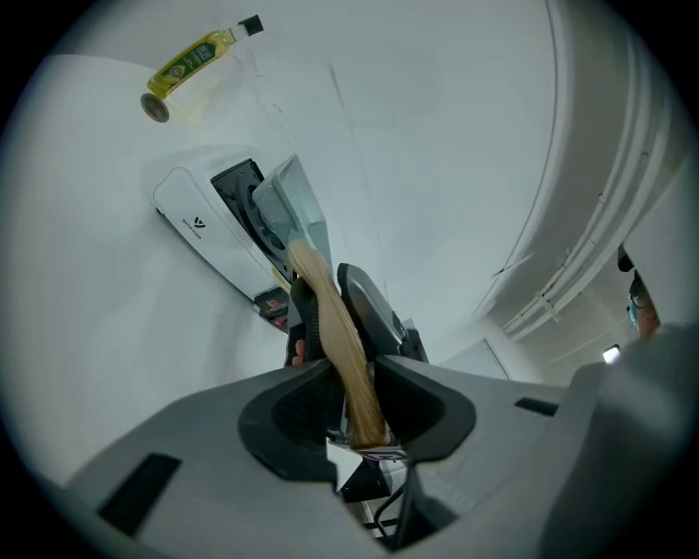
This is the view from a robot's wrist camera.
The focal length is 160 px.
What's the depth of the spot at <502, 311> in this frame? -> Approx. 2130 millimeters
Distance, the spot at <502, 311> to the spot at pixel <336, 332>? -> Approx. 3279 millimeters
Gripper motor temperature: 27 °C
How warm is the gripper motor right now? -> The gripper motor is at 27 °C.
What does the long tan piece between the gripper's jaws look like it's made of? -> It looks like it's made of wood, with a visible grain.
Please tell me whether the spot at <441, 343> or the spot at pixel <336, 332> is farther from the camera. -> The spot at <441, 343>
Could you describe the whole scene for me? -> This is a round, wide-angle view from just behind a gripper with grey and black parts, which has a wooden piece between its jaws. Beyond it, a white device with an open, clear-looking lid and a bottle of yellow liquid with a dark cap sit on a white surface. Pale walls and pipes can be seen off to the right.
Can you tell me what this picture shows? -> A gripper holds a wooden object over a white surface, with a white appliance and a bottle of yellow liquid nearby.
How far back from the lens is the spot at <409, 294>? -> Approx. 909 millimeters
